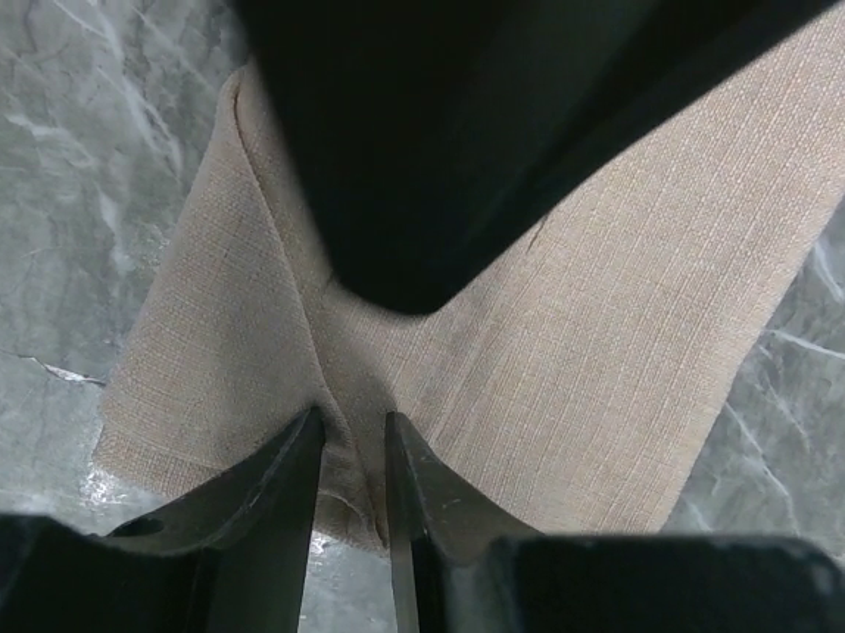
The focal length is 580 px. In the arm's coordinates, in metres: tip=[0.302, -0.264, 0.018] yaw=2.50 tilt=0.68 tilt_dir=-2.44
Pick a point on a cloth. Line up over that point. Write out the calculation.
Cloth: at (568, 383)
Going straight down, the gripper lands at: (347, 421)
Gap right in the picture ≈ 0.063 m
Gap up in the picture ≈ 0.008 m
Picture right, in the arm's axes = (cos(yaw), sin(yaw)) = (cos(2.50), sin(2.50)) = (-0.801, 0.598)
Picture up, in the arm's axes = (-sin(yaw), cos(yaw)) = (-0.598, -0.801)
Move = gap right × picture right + gap up × picture up = 0.063 × (-0.801, 0.598) + 0.008 × (-0.598, -0.801) = (-0.055, 0.031) m
Goal = tip + move = (0.302, -0.264) + (-0.055, 0.031) = (0.247, -0.233) m
Distance to move = √((-0.055)² + 0.031²) = 0.063 m
Lined up already (within 0.02 m)? 0.063 ≥ 0.02, so no
